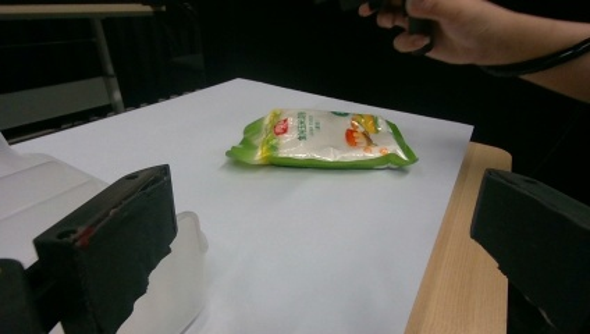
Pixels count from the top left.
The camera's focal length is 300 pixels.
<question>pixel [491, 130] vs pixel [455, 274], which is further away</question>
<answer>Farther: pixel [491, 130]</answer>
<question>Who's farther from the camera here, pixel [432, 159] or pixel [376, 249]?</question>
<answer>Pixel [432, 159] is the farther one.</answer>
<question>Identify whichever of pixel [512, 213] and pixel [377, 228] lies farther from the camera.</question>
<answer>The farther one is pixel [377, 228].</answer>
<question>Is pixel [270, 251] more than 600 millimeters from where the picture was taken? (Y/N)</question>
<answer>N</answer>
